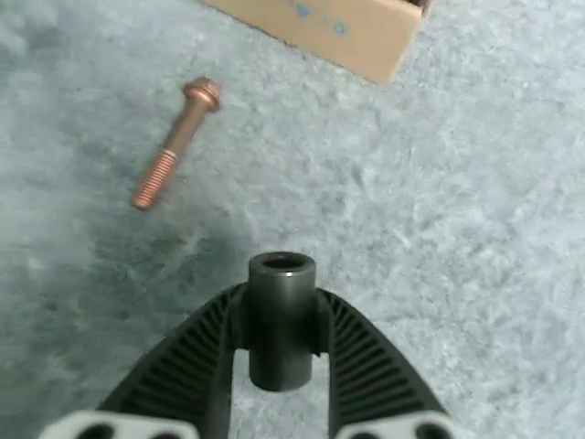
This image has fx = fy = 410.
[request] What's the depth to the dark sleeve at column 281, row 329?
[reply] 4.3in
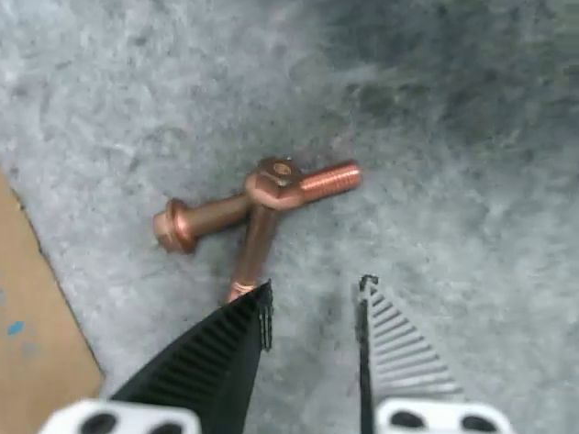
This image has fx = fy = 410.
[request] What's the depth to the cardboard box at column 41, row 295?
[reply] 6.5in
